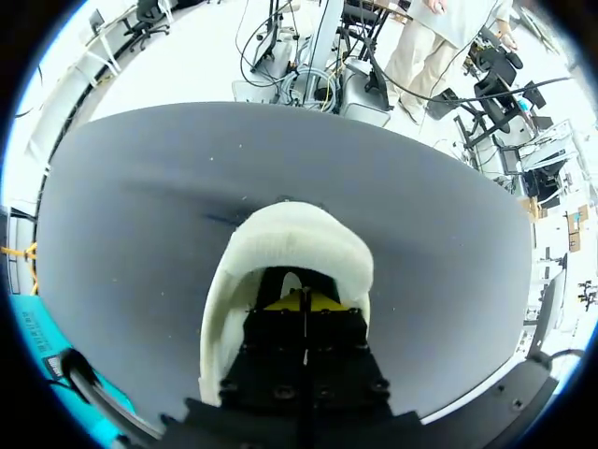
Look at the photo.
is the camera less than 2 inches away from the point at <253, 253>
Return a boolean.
false
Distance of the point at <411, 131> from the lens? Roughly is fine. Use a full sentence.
Seen from the camera, the point at <411, 131> lies at a depth of 116 centimeters.
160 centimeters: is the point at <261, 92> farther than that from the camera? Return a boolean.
false
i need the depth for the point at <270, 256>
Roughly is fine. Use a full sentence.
The point at <270, 256> sits 8 centimeters from the camera.
